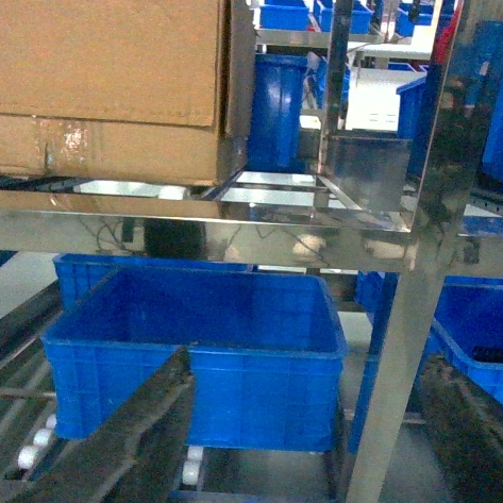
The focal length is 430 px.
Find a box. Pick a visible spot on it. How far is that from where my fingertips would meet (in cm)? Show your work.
Where the fingertips would meet: pixel (304, 360), depth ~ 10.1 cm
Box: pixel (263, 337), depth ~ 88.6 cm
Ahead = object depth - fingertip depth = 88.6 - 10.1 = 78.5 cm
Right of the fingertips ~ -1.6 cm
Down from the fingertips ~ 13.0 cm
Straight-line distance = sqrt(ahead**2 + right**2 + down**2) = sqrt(78.5**2 + (-1.6)**2 + 13.0**2) = 79.6 cm
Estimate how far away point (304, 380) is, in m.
0.568
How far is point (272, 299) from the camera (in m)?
0.862
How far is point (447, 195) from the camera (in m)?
0.301
